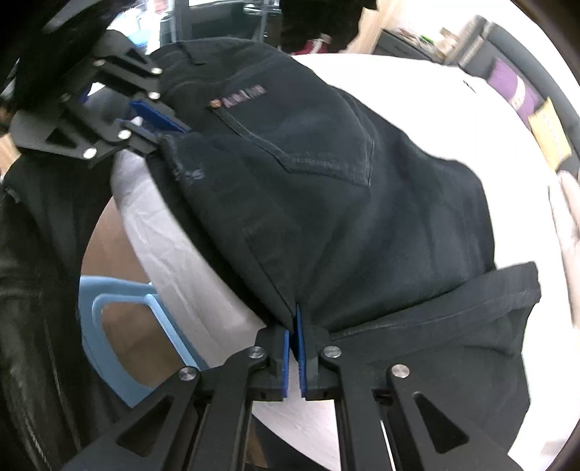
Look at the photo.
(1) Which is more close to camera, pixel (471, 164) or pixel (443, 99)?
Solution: Pixel (471, 164).
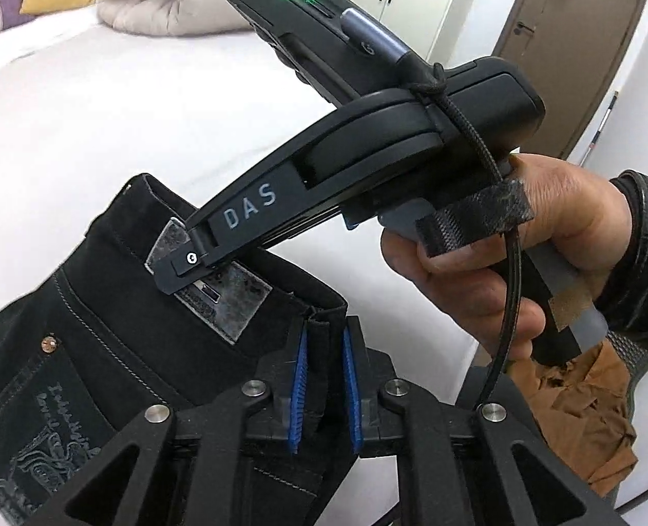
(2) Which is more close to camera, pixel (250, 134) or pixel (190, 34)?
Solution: Pixel (250, 134).
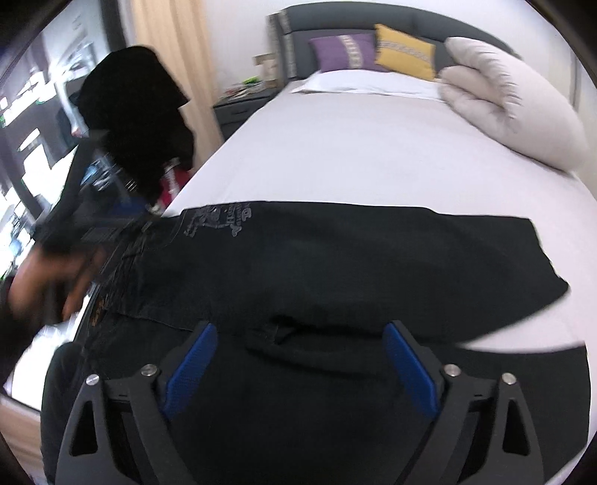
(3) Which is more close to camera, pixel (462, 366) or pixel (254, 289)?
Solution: Pixel (462, 366).
